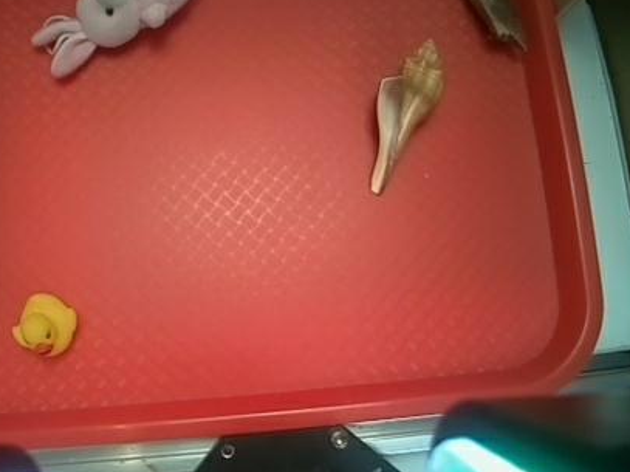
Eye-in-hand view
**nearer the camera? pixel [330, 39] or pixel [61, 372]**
pixel [61, 372]

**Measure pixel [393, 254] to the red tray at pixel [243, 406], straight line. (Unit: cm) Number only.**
12.5

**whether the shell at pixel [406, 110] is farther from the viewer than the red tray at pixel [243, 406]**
yep

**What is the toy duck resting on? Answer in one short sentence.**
The toy duck is resting on the red tray.

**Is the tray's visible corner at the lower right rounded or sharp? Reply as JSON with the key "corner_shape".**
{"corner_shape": "rounded"}

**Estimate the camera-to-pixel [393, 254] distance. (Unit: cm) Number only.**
31.1

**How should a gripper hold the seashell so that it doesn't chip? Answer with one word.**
Gently

